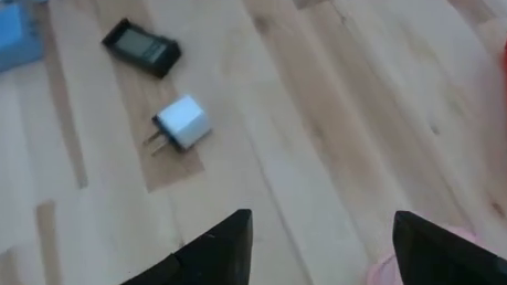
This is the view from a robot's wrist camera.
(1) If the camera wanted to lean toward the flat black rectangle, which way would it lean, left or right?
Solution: left
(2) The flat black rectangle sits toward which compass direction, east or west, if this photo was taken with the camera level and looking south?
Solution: east
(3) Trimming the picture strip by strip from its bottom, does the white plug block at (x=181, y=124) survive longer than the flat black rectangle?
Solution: no
